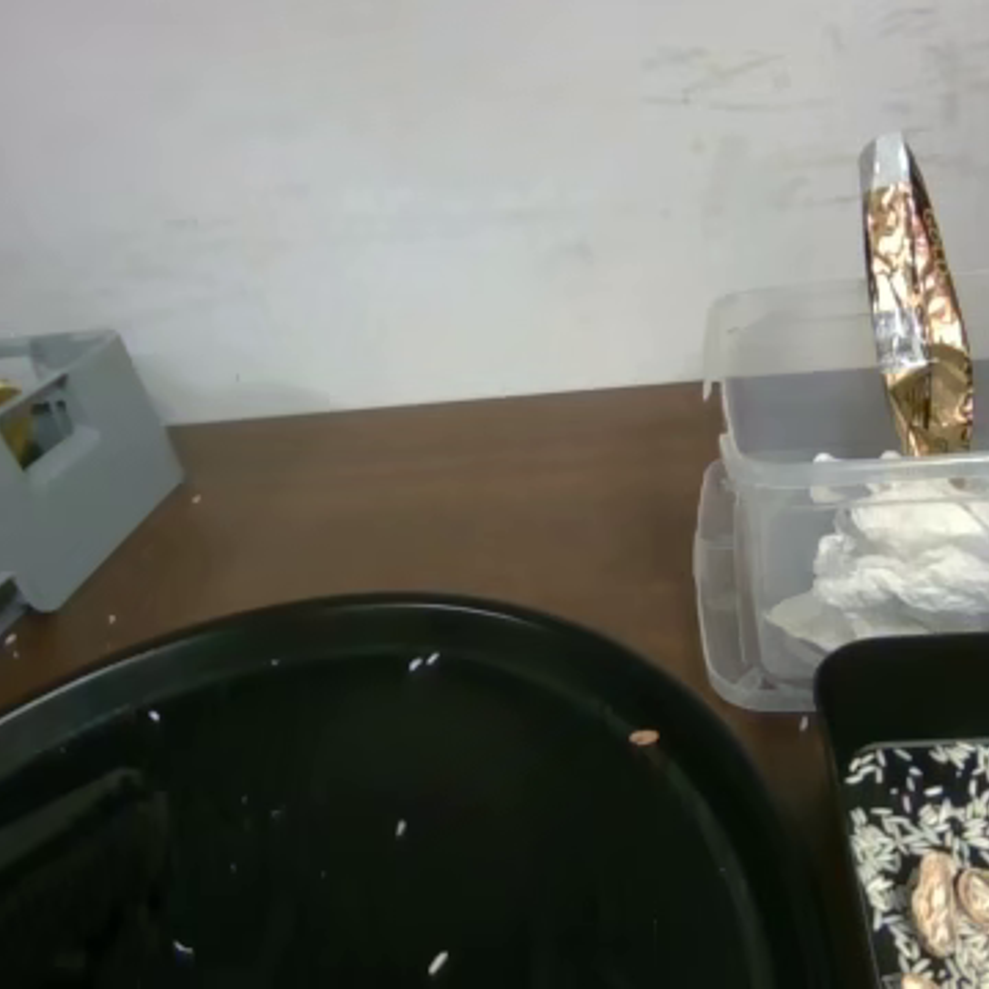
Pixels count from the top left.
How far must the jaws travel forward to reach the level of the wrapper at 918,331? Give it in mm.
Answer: around 332 mm
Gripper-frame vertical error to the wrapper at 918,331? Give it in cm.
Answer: 3.1 cm down
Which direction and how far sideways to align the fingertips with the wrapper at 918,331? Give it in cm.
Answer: 15.1 cm to the right
